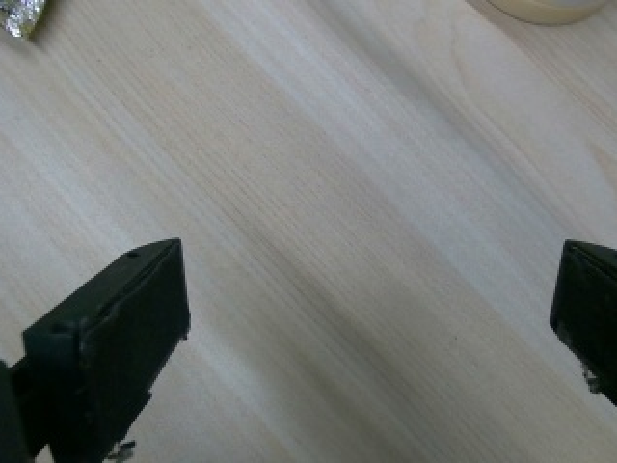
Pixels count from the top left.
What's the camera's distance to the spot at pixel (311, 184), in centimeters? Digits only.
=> 14.8
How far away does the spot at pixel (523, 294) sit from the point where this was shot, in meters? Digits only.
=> 0.142
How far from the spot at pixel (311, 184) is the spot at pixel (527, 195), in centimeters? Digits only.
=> 7.8
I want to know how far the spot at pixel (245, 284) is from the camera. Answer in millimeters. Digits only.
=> 144
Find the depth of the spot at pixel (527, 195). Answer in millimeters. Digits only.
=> 147
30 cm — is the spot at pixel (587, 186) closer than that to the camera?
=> yes
